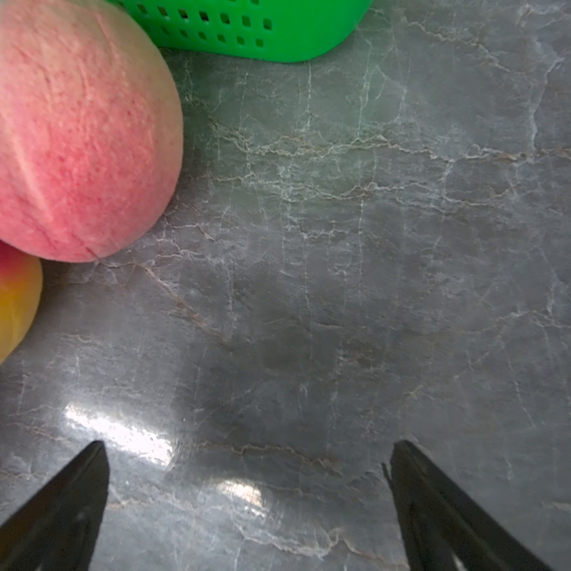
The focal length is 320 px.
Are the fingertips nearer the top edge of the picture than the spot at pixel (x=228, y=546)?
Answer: yes
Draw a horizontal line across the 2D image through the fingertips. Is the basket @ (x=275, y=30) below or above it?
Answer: above
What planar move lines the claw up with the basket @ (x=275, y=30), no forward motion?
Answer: right 10 millimeters / up 111 millimeters
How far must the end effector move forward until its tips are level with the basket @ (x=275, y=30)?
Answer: 76 millimeters
